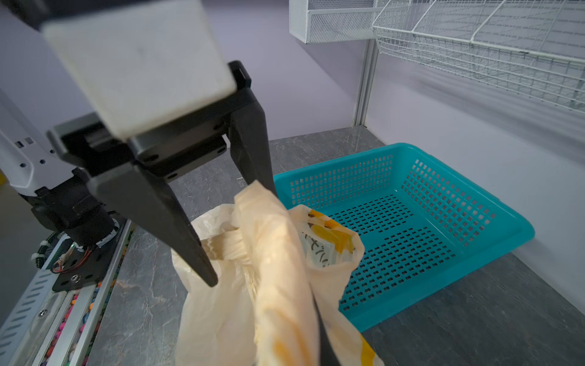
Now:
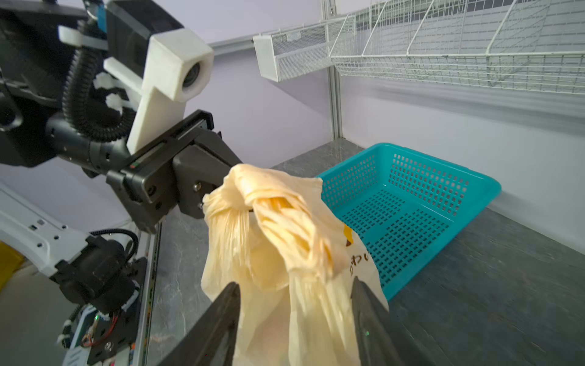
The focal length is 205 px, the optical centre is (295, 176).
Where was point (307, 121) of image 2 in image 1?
[330, 98]
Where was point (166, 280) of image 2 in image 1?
[146, 227]
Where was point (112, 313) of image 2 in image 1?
[86, 247]
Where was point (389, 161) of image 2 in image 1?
[408, 166]
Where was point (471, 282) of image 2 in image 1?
[463, 326]
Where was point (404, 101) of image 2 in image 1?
[445, 101]
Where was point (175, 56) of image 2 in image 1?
out of view
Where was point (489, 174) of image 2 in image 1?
[521, 211]
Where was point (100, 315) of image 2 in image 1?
[75, 244]
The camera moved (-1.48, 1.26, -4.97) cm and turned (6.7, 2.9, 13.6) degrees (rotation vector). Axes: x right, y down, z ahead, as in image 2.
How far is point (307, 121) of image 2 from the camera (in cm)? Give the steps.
In image 1: (330, 98)
Lens distortion: small
Without the rotation = (330, 98) rotated by (-6.7, -2.9, -13.6) degrees = (303, 120)
Shift in x = 303 - 307 = -4 px, too small to triangulate
Depth by eye ≈ 81.3 cm
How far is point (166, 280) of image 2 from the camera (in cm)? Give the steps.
In image 1: (146, 227)
Lens distortion: small, but non-square pixels can throw off triangulation
Depth by eye ≈ 45.5 cm
